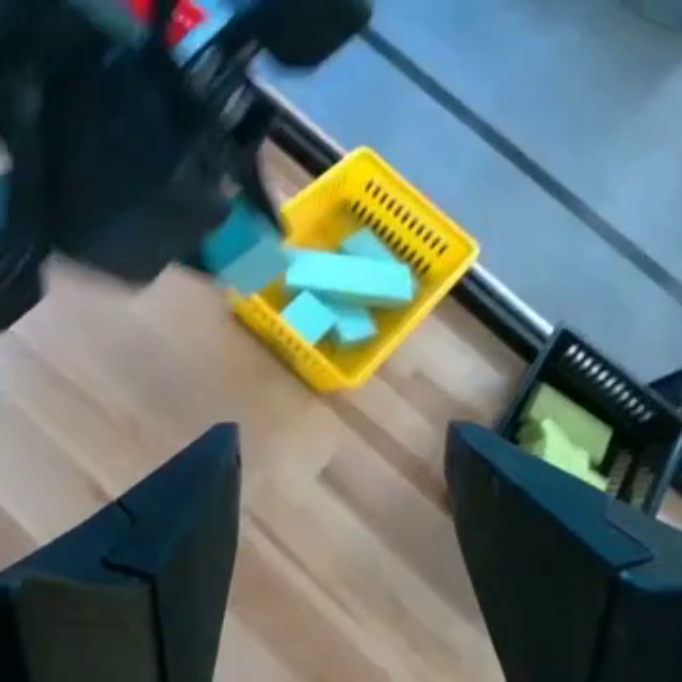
**Question:** tcp to the yellow bin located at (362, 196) along the approach axis, how far
1: 54 cm 2: 37 cm
**Answer:** 2

**Question:** Does the yellow bin sit on the left-hand side of the gripper in this picture?
1: No 2: Yes
**Answer:** 1

